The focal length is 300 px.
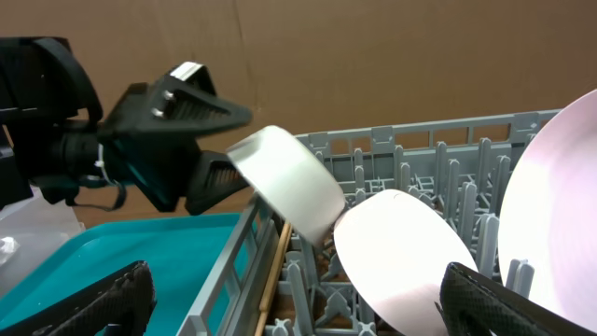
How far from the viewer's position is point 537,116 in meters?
0.393

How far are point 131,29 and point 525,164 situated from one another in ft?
2.066

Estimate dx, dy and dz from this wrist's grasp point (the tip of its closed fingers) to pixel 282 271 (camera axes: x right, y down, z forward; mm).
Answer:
(-14, 76, 226)

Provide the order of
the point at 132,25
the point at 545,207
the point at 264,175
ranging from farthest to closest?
the point at 132,25 → the point at 545,207 → the point at 264,175

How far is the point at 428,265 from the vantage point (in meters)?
0.196

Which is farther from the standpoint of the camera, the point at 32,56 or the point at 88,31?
the point at 88,31

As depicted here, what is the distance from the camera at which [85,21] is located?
1.819 ft

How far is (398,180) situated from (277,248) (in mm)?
210

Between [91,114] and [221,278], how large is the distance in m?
0.164

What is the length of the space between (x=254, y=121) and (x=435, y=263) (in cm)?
47.2

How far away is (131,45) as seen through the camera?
565mm

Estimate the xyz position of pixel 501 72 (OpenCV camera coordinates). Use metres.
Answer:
(0.354, -0.163, 0.517)

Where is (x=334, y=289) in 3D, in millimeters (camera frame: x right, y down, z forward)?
(36, 116, 285)

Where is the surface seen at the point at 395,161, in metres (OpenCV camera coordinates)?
(0.145, -0.007, 0.439)

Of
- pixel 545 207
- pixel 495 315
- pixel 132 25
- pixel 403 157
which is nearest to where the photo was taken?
pixel 495 315

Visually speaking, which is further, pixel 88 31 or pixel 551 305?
pixel 88 31

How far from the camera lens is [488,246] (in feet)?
0.812

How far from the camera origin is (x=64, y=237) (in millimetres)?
489

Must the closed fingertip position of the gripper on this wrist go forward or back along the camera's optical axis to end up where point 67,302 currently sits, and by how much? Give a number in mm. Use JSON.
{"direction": "back", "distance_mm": 28}

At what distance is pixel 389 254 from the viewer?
0.205 m

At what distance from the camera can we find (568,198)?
9.09 inches

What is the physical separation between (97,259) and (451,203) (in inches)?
19.08

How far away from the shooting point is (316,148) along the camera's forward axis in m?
0.458

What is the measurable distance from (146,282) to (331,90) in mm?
516

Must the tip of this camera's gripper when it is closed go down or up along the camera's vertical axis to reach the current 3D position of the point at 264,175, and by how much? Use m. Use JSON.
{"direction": "up", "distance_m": 0.028}

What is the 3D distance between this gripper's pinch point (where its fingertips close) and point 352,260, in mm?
124

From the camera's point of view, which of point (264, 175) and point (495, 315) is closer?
point (495, 315)
